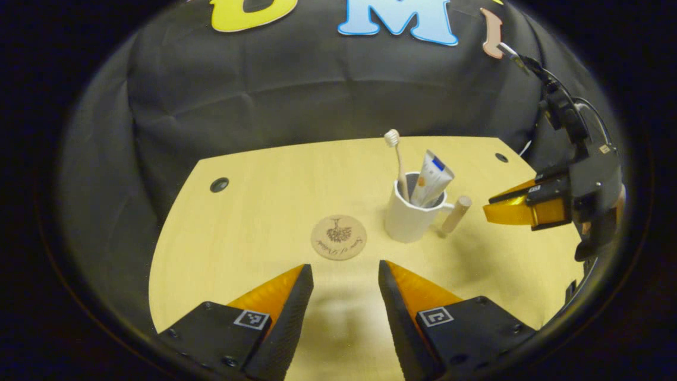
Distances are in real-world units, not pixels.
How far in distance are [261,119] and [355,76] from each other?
30.8 cm

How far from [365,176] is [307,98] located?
300 mm

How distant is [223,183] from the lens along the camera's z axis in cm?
44.7

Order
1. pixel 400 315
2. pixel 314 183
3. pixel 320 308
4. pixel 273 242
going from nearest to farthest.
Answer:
pixel 400 315 → pixel 320 308 → pixel 273 242 → pixel 314 183

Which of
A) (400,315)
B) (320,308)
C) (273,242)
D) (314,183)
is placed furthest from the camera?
(314,183)

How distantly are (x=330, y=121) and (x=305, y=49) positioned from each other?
0.863ft

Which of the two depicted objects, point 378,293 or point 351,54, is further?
point 351,54

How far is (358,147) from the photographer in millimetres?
560

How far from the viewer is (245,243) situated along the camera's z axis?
32.3 cm

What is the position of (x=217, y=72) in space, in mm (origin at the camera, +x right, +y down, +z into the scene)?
(-342, -374, 354)

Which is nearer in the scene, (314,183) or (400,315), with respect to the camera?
(400,315)

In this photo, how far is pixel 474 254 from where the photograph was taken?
0.290 metres

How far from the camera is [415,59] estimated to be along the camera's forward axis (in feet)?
1.358

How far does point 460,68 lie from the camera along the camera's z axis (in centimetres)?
40.7

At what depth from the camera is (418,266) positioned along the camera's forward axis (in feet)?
0.959

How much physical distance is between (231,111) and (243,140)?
0.117 metres

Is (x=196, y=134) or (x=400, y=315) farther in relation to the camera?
(x=196, y=134)

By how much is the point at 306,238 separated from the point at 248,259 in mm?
122

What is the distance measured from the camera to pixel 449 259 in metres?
0.295

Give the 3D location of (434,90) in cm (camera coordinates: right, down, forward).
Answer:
(31.4, -36.9, 48.1)

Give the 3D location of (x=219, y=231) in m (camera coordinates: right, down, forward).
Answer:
(-0.251, 0.100, 0.338)

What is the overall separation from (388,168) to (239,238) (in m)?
0.404

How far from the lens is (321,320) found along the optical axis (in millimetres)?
227
